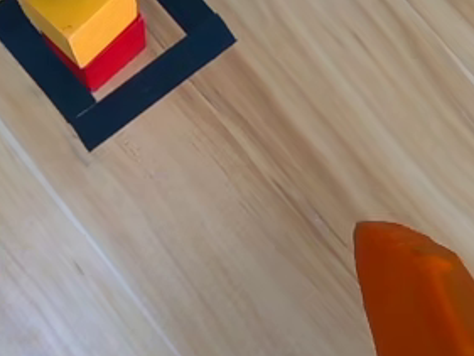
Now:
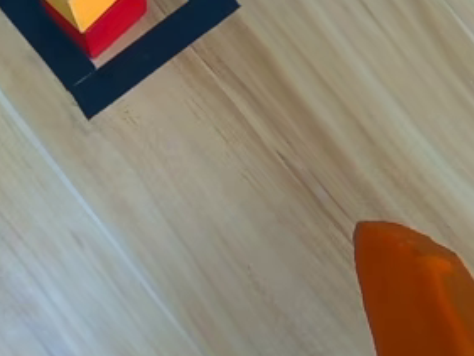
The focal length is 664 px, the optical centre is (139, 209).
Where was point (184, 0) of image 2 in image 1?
[182, 35]
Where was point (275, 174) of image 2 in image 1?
[273, 204]
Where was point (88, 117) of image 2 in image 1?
[89, 149]
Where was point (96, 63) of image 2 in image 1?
[97, 96]
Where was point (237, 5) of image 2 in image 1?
[233, 40]
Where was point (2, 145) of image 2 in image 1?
[5, 177]
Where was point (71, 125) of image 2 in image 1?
[72, 157]
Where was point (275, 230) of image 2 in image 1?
[273, 259]
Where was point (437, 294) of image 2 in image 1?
on the gripper
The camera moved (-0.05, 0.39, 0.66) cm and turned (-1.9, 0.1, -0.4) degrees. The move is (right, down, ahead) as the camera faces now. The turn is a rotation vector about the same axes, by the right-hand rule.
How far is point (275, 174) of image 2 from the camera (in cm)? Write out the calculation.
Same point in image 1: (273, 204)
Lens distortion: small
Corrected for the turn = (273, 204) rotated by (1.9, -0.1, 0.4) degrees = (272, 183)
Disparity in y = 183 − 174 = 9 px, too small to triangulate
Depth ≈ 34.6 cm
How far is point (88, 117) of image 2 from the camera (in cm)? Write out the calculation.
Same point in image 1: (89, 149)
Lens distortion: small
Corrected for the turn = (89, 149) rotated by (1.9, -0.1, 0.4) degrees = (88, 126)
Disparity in y = 126 − 117 = 9 px, too small to triangulate
Depth ≈ 35.3 cm
